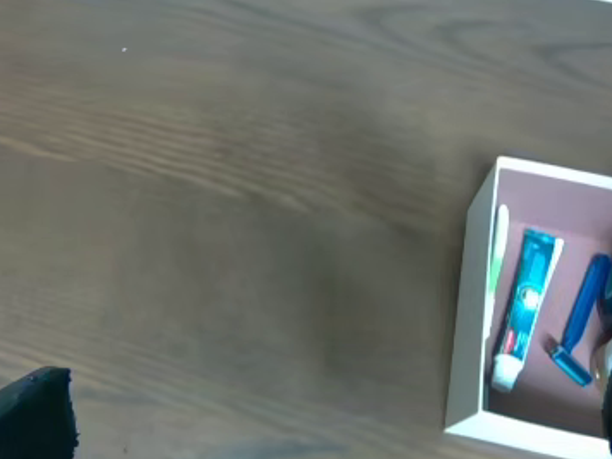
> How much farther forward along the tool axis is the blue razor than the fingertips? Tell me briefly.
13 inches or so.
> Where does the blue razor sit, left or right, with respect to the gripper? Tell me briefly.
Should be right.
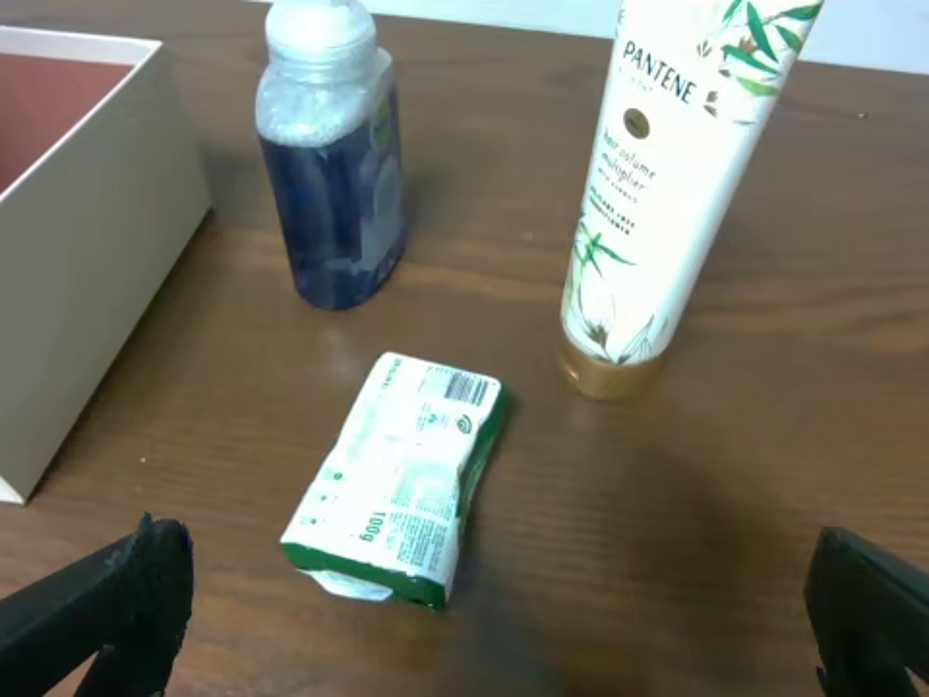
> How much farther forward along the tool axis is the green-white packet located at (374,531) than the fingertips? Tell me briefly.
3 inches or so.
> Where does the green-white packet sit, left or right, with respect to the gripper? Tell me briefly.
Should be left.
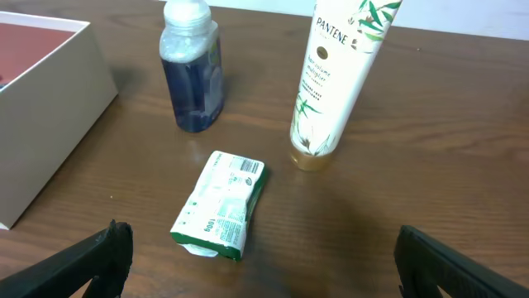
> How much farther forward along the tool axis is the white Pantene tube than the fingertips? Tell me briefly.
4 inches or so.
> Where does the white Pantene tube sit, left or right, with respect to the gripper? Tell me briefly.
Should be right.
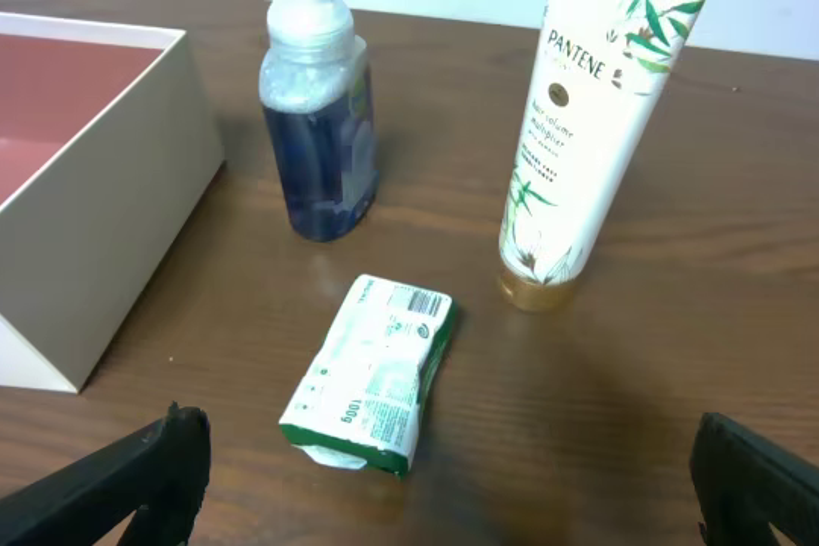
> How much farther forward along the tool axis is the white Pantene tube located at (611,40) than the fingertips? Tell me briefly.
4 inches or so.
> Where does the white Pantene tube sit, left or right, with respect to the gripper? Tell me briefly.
Should be right.
